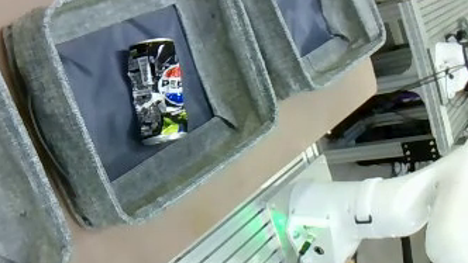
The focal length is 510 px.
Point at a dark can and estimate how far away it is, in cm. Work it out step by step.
Location: (152, 66)
Opposite edges: (149, 41), (167, 141)
Size in pixels = sqrt((167 - 149)^2 + (141 - 41)^2) = 102 px
Actual size: about 11.1 cm
Distance = focal length * actual size / size in pixels = 510 * 11.1 / 102 = 55.5 cm
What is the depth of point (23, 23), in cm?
42.0
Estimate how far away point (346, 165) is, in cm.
245.1
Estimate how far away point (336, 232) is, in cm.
95.0
